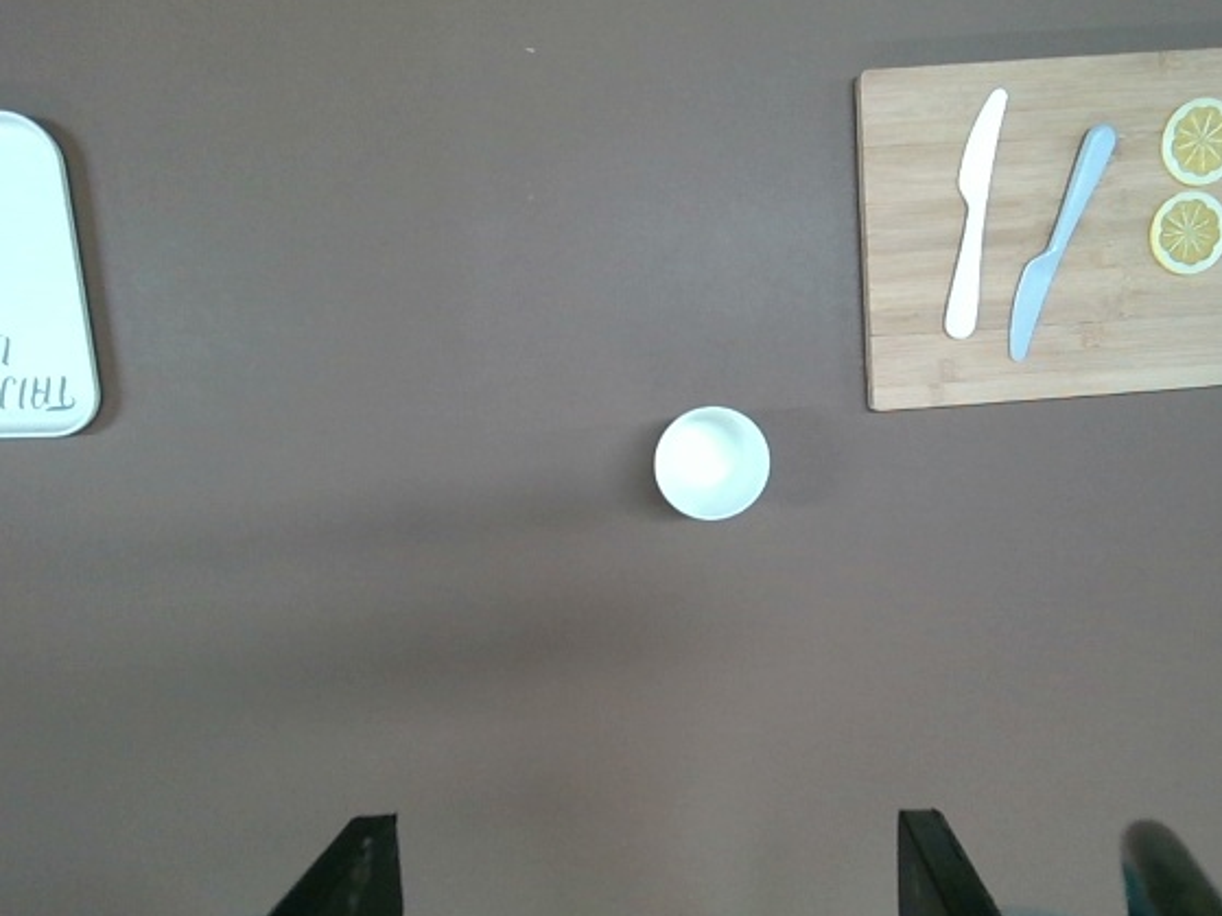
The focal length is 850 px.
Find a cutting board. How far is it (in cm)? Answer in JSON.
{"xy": [1129, 326], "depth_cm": 62.9}
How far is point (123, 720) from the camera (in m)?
0.66
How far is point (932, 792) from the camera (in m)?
0.70
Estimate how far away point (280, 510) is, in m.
0.64
